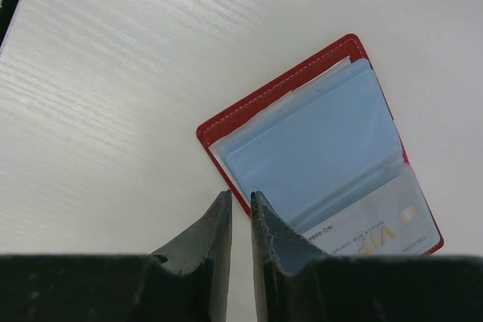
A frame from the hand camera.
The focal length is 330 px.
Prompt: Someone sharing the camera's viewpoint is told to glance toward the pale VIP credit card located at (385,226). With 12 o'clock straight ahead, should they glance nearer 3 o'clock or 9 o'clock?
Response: 3 o'clock.

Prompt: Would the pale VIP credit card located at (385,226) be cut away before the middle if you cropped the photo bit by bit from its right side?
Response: Yes.

